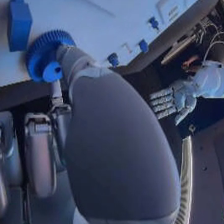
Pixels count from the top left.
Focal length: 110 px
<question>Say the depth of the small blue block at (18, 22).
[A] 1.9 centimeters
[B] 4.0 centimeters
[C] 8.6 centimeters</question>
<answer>B</answer>
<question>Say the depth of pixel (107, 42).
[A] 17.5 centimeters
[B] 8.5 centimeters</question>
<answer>A</answer>
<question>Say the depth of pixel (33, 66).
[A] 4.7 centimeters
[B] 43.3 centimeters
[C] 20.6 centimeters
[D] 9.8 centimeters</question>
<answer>D</answer>
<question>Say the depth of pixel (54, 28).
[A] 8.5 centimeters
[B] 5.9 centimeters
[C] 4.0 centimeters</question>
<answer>A</answer>
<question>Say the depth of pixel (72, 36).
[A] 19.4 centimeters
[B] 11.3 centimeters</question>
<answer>B</answer>
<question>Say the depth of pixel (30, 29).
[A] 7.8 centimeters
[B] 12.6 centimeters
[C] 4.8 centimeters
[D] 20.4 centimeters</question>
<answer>C</answer>
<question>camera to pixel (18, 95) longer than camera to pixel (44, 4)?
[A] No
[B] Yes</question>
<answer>B</answer>
